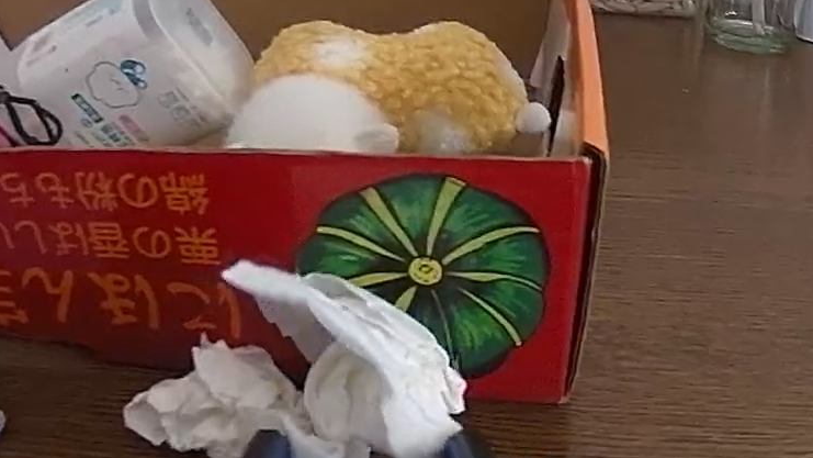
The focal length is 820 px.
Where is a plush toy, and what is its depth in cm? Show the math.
Position in the image: (436, 90)
Edges: (255, 86), (525, 89)
Size in pixels = √((525 - 255)² + (89 - 86)²) = 270 px
True size ≈ 9.8 cm
Depth = focal length × true size / size in pixels = 820 × 9.8 / 270 = 29.8 cm
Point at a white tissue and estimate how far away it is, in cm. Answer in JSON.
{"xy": [381, 387], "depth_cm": 14.4}
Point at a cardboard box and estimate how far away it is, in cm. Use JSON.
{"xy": [106, 253], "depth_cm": 20.3}
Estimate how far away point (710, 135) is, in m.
0.351
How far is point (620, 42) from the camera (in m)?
0.474
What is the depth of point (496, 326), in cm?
19.2
